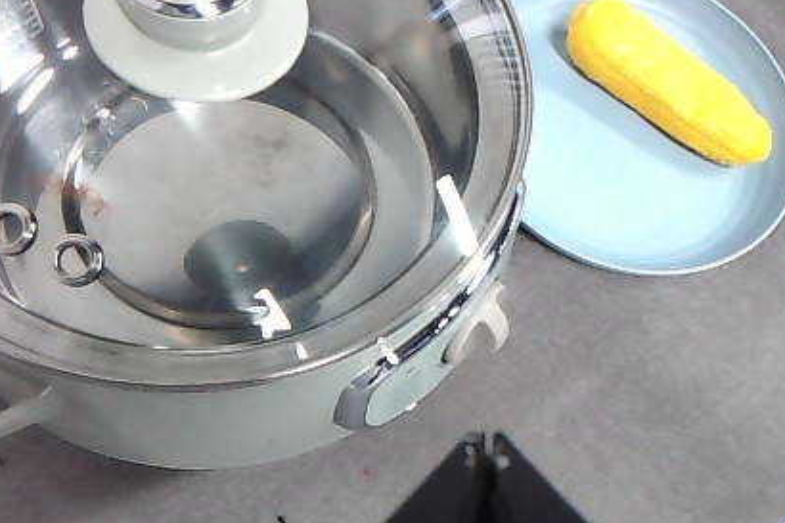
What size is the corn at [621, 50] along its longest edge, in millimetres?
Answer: 134 millimetres.
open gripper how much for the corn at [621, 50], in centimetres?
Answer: 4.5 centimetres.
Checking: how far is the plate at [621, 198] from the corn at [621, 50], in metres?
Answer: 0.081 metres.
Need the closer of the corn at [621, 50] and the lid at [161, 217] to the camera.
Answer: The lid.
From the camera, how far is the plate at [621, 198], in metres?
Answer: 0.479 metres.
